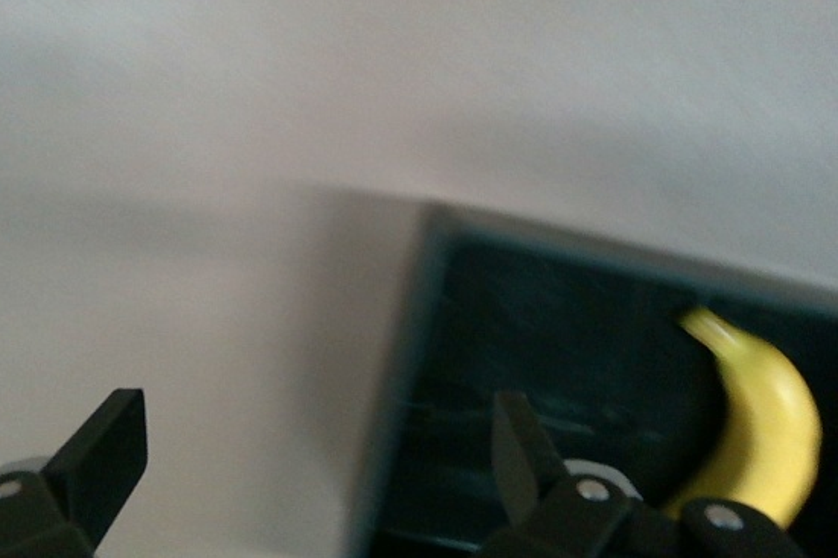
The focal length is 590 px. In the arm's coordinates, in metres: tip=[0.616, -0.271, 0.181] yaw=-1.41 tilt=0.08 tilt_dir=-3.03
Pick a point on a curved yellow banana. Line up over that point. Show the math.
Curved yellow banana: at (762, 466)
Where the gripper would land: (340, 252)
Offset right in the picture ≈ 0.237 m
Offset up in the picture ≈ -0.118 m
Picture right, in the arm's axes = (cos(yaw), sin(yaw)) = (cos(-1.41), sin(-1.41)) = (0.160, -0.987)
Picture up, in the arm's axes = (-sin(yaw), cos(yaw)) = (0.987, 0.160)
Move = offset right × picture right + offset up × picture up = 0.237 × (0.160, -0.987) + (-0.118) × (0.987, 0.160) = (-0.079, -0.253) m
Goal = tip + move = (0.616, -0.271) + (-0.079, -0.253) = (0.537, -0.524) m
Distance to move = √((-0.079)² + (-0.253)²) = 0.265 m
Lined up already (within 0.02 m)? 0.265 ≥ 0.02, so no
